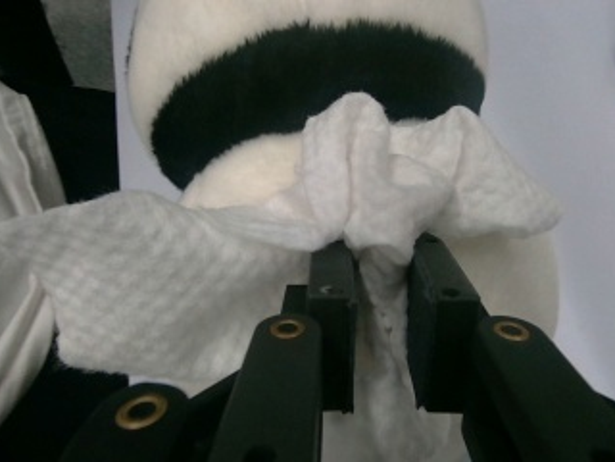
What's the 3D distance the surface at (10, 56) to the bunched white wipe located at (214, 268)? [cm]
Straight line: 51 cm.
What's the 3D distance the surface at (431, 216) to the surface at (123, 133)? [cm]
Straight line: 22 cm.
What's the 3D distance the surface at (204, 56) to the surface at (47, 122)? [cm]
Straight line: 28 cm.
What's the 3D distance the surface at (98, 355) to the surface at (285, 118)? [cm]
Straight line: 8 cm.
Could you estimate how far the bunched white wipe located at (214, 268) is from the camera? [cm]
Around 9 cm.
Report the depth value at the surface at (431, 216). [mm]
I'd estimate 93 mm.
